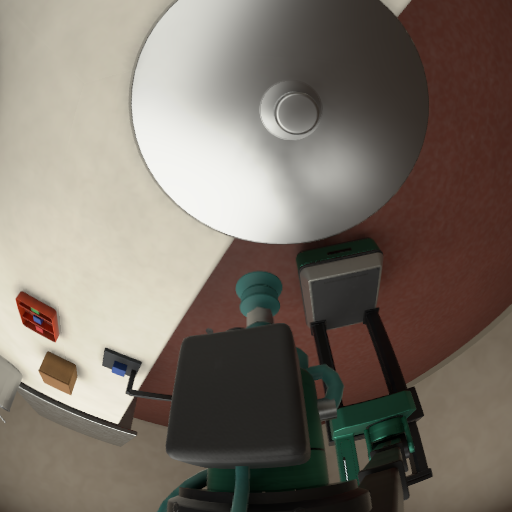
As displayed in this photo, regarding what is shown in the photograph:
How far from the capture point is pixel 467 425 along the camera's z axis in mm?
2044

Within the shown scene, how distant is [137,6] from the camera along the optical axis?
6.53 inches

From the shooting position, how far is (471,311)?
201.9 centimetres

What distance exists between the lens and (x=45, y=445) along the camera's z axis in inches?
95.02

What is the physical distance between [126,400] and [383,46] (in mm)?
1256

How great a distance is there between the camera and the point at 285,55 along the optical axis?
0.20m

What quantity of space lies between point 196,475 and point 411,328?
2.59 metres

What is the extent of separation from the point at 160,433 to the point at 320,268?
4865 mm

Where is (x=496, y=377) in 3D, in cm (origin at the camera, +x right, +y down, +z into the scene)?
(321.4, 162.4, 202.2)

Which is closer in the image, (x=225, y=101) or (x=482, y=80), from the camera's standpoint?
(x=225, y=101)

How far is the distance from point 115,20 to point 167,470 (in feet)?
18.39

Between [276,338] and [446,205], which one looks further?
[446,205]

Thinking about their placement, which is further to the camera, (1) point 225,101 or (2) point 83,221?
(2) point 83,221

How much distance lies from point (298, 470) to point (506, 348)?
4.10 metres

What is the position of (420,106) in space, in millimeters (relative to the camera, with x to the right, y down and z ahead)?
(203, -185, 230)

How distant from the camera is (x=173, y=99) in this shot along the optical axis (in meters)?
0.23

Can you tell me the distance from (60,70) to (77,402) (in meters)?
1.49

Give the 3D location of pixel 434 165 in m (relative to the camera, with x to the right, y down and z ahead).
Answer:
(0.998, -0.506, 1.116)

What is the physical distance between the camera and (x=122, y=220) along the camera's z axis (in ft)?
1.13

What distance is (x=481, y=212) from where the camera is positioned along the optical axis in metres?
1.29

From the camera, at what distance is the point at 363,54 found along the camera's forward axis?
0.20m

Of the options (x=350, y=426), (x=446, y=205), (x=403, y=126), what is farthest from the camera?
(x=446, y=205)

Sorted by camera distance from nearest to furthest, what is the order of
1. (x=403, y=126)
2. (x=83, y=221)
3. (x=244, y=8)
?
(x=244, y=8) < (x=403, y=126) < (x=83, y=221)
